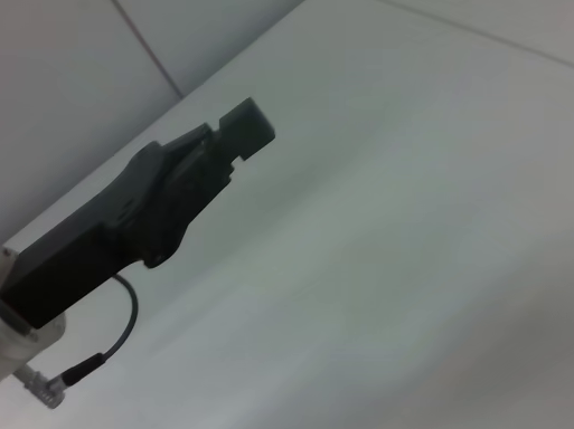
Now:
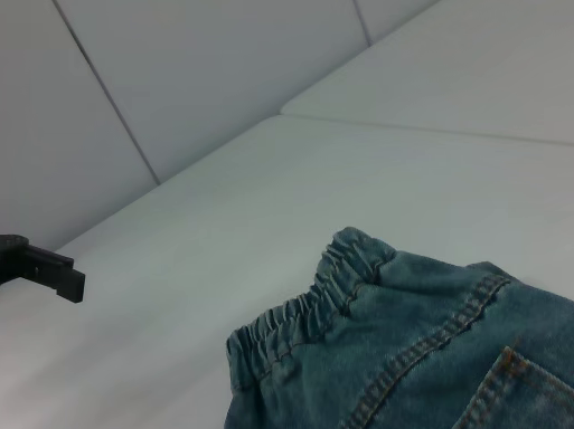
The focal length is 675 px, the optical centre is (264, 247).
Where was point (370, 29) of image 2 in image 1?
out of view
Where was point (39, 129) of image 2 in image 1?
[9, 42]
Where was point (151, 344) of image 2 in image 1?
out of view
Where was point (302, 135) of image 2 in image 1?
[375, 38]
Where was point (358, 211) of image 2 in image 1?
[484, 230]
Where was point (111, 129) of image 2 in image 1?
[107, 29]
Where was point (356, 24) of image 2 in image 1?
out of view
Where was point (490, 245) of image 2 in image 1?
out of view
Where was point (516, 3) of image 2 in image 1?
out of view
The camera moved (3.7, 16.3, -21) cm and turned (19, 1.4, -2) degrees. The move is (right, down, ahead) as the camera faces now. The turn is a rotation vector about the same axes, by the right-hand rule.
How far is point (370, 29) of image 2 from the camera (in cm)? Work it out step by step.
Match in image 1: out of view, so can't triangulate
Depth by eye ≈ 102.3 cm
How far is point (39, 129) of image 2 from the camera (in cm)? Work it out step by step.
Match in image 1: (9, 42)
Lens distortion: small
With the camera's turn undone = (9, 42) rotated by (-19, -1.4, 2) degrees = (5, 262)
Parallax in y = 262 − 129 = 133 px
Pixels from centre = 262 − 247 = 15 px
Depth = (focal length × move down − pixels from centre × move ahead) ÷ parallax = (675 × 16.3 − 15 × (-21)) ÷ 133 = (11002.5 − (-315)) ÷ 133 = 11317.5 ÷ 133 = 85.1 cm
